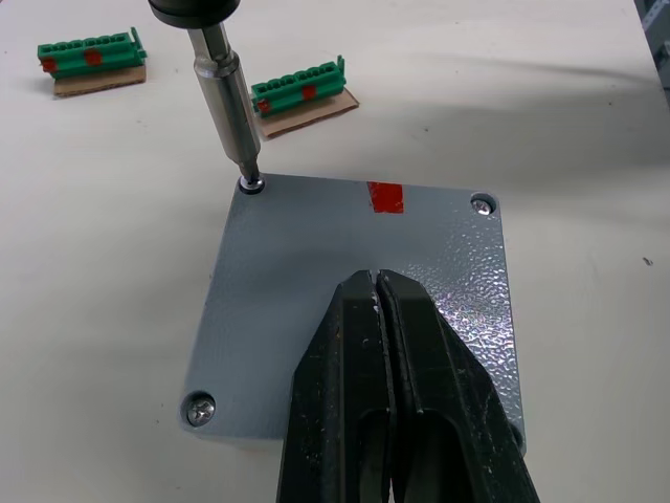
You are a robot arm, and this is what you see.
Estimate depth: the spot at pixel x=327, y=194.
Approximately 4.5in
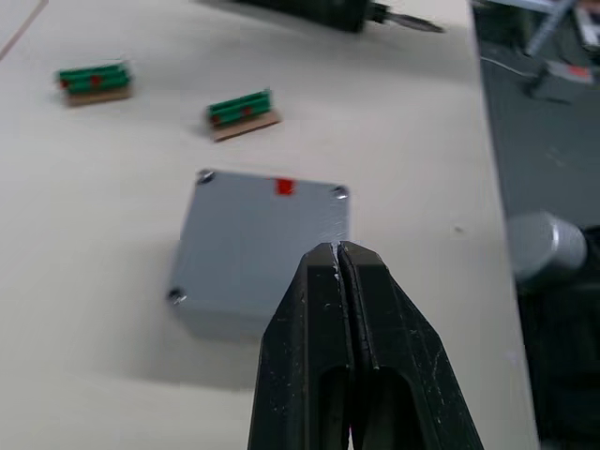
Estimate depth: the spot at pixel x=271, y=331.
Approximately 2.6in
